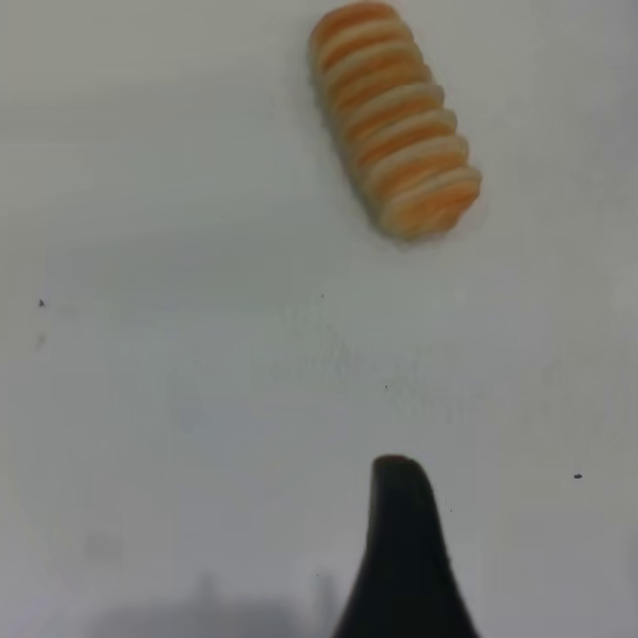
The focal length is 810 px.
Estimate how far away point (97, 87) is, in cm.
49.5
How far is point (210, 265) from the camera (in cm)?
46.1
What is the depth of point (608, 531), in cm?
42.2
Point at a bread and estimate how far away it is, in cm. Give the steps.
Location: (403, 149)
Edge pixels: (339, 142), (442, 97)
Span in pixels = √((442 − 339)² + (142 − 97)²) = 112 px
Real span ≈ 6.2 cm
Distance from the camera = focal length × real span / span in pixels = 810 × 6.2 / 112 = 44.8 cm
